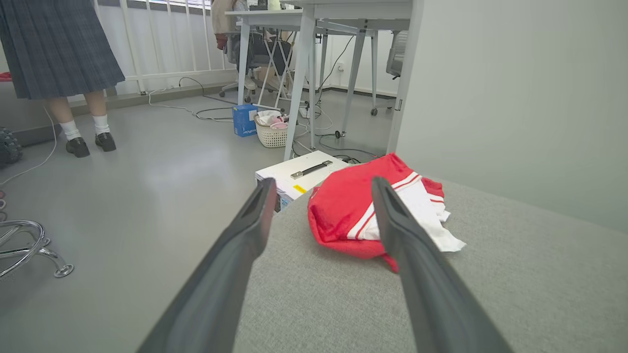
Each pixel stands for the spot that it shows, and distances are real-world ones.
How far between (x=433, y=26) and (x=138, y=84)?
2672mm

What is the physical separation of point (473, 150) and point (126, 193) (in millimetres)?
1327

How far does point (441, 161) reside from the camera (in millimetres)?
703

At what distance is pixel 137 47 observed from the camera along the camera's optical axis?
2182mm

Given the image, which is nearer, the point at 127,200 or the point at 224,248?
the point at 224,248

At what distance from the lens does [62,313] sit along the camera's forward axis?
568 millimetres

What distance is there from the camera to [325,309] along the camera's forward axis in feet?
0.794

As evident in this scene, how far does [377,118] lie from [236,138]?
1292 millimetres

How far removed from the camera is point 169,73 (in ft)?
8.093

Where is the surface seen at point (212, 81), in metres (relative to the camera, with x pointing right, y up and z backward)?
(-1.196, 1.041, -2.836)

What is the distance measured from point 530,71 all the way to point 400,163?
1.372 ft

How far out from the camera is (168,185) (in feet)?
3.628

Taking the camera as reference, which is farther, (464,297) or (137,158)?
(137,158)

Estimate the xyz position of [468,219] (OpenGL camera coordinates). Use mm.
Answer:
(237, -78, -359)

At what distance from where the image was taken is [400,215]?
8.1 centimetres

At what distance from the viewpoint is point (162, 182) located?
1120mm

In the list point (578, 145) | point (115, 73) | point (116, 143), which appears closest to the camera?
point (578, 145)
